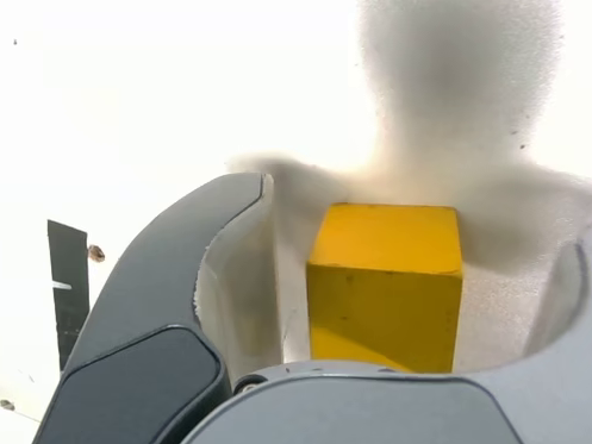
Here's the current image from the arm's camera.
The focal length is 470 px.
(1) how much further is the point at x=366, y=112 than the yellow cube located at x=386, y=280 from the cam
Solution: around 0.9 inches
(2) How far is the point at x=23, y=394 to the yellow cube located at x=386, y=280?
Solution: around 9.6 inches
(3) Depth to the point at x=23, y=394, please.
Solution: around 10.2 inches
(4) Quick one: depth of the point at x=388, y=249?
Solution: around 5.1 inches
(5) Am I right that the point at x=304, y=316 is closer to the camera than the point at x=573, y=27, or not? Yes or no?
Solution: no
